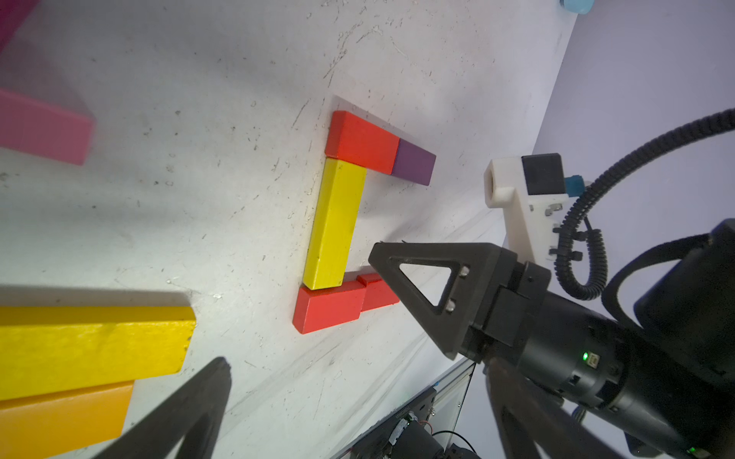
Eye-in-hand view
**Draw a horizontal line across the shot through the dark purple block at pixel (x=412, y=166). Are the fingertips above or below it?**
below

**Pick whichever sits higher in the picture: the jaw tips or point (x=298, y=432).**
the jaw tips

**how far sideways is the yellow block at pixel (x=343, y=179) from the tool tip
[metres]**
0.013 metres left

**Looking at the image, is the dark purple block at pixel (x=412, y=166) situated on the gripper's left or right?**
right

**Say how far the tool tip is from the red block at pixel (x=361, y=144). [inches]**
about 5.3 inches

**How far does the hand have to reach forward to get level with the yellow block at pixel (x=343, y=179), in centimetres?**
about 11.2 centimetres

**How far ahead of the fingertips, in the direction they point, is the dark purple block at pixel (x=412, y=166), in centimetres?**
about 16.5 centimetres

